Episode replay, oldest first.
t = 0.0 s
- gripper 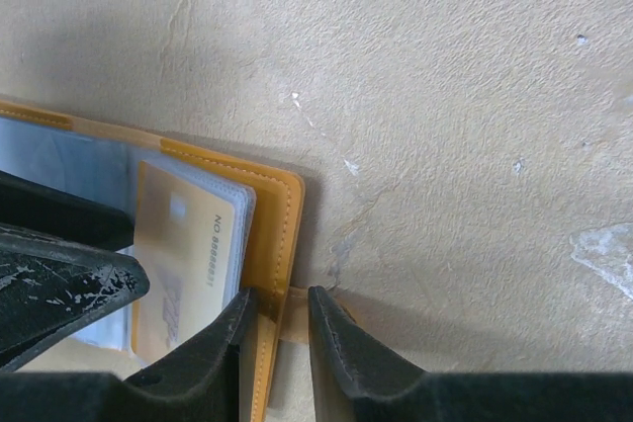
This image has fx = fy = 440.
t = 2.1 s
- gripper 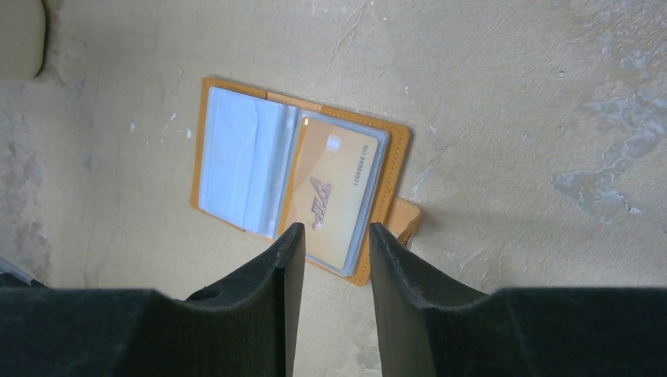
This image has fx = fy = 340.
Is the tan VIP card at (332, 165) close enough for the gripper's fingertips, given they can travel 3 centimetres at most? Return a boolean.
false

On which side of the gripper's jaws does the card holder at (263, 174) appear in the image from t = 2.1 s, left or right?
left

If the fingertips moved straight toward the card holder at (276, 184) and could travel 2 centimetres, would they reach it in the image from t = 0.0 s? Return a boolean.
false

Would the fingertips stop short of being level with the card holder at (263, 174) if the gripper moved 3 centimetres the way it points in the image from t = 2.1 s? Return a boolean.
true

